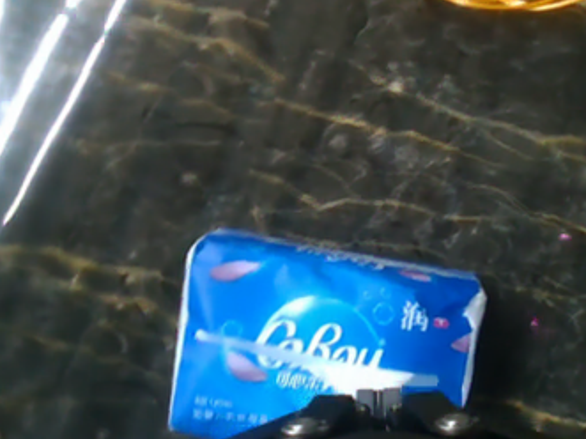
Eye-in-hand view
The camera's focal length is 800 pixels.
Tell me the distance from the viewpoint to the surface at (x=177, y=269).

0.439 meters

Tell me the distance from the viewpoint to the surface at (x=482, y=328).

0.418 meters

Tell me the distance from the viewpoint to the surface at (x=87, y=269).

0.446 meters

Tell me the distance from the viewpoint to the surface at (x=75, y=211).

0.444 meters

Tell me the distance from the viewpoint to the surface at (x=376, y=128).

0.421 meters

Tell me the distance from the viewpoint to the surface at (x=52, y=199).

0.446 meters

